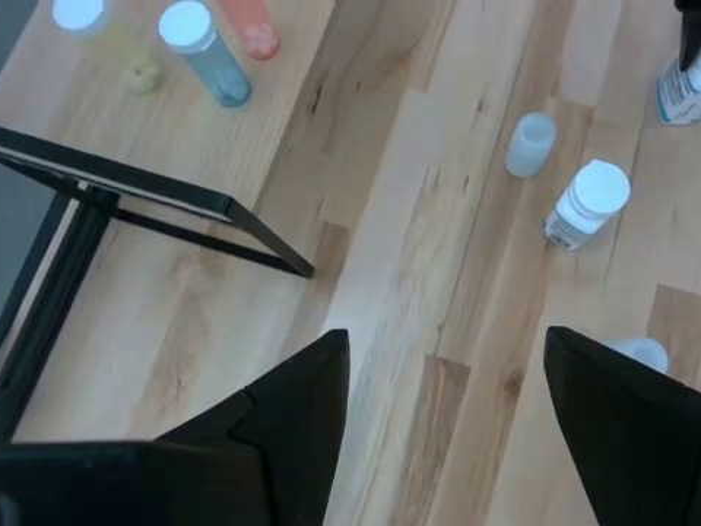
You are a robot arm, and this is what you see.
In the wrist view, the vertical jog that puts the tool tip in line with the cap at (186, 22) is 3.6 inches up.
Centering the tool tip on the white-capped medicine bottle at (595, 197) calls for a sideways translation of 4.9 inches right.
In the end effector frame, the vertical misalignment between the approach axis and the small white-capped bottle at (692, 92) is 2.3 inches up.
The approach depth from the fingertips to the white-capped medicine bottle at (595, 197) is about 9.3 inches.
The lateral correction needed for the cap at (186, 22) is to the left.
To be in line with the small white-capped bottle at (692, 92), the fingertips should slide 8.9 inches right.
